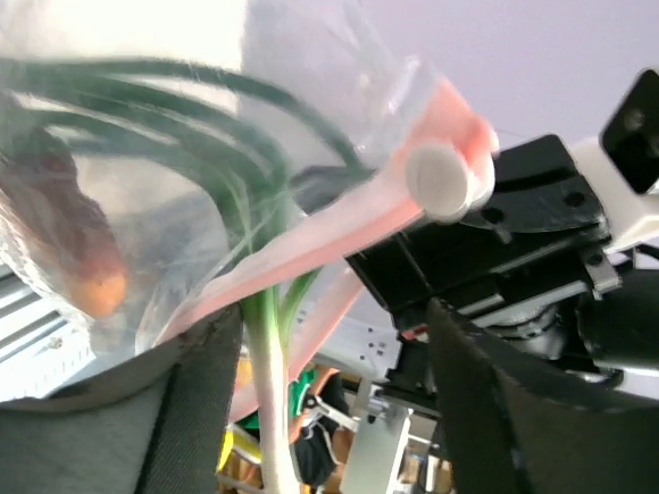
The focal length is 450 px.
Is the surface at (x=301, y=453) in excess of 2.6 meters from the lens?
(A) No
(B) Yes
(A)
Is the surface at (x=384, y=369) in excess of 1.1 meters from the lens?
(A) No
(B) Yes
(A)
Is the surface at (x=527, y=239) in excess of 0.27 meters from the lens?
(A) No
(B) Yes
(A)
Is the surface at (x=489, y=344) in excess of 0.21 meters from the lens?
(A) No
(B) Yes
(A)
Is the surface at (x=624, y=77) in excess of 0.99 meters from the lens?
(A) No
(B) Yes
(A)
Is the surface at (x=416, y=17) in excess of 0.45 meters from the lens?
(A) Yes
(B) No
(A)
